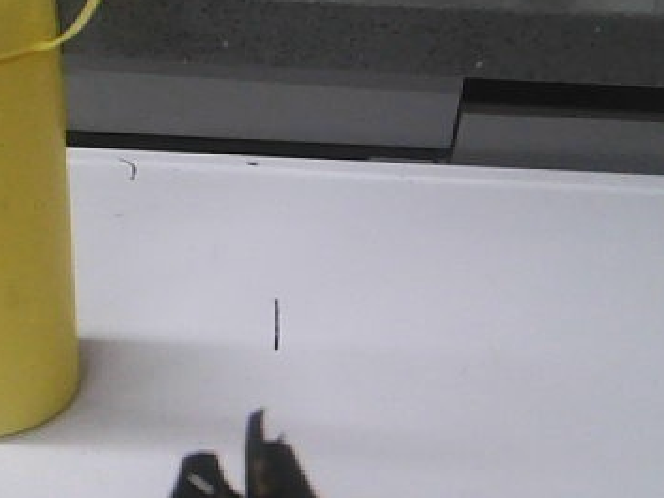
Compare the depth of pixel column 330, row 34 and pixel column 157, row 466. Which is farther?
pixel column 330, row 34
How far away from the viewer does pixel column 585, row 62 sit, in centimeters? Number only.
51.6
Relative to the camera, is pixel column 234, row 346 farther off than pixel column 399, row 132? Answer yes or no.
No
